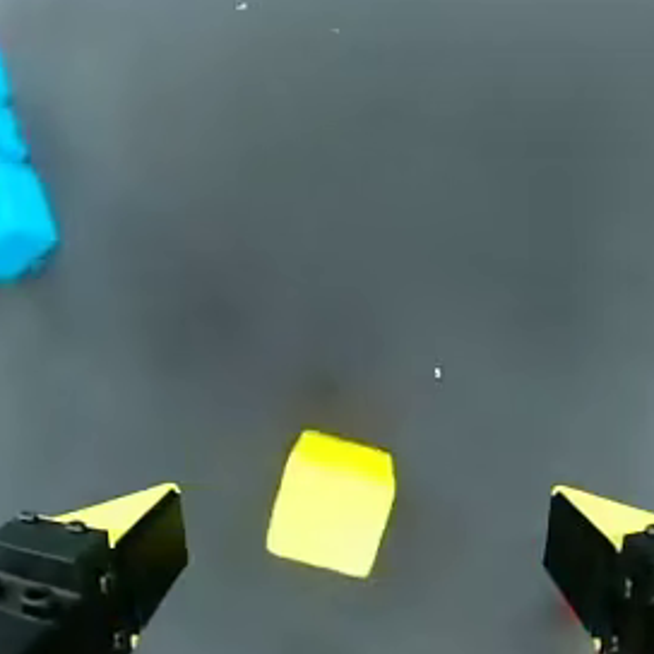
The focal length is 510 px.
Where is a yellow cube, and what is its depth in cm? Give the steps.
Pixel: (330, 513)
Opposite edges: (280, 489), (385, 518)
Apparent size = √((385 - 280)² + (518 - 489)²) = 109 px
True size ≈ 2.9 cm
Depth = focal length · true size / apparent size = 510 · 2.9 / 109 = 13.6 cm
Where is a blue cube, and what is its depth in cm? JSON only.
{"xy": [6, 239], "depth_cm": 13.9}
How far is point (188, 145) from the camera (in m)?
0.164
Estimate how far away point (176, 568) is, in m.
0.096
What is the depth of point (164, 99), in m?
0.165
